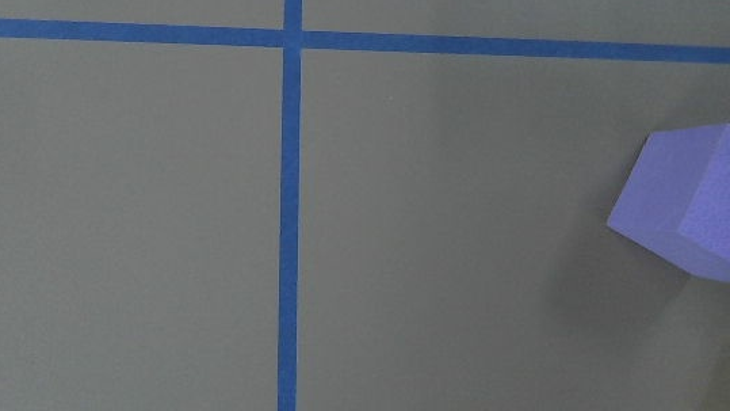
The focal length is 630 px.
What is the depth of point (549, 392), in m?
0.349
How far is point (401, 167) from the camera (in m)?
0.348
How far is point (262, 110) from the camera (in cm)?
34.3
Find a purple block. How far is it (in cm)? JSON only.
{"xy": [671, 208], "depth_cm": 30.9}
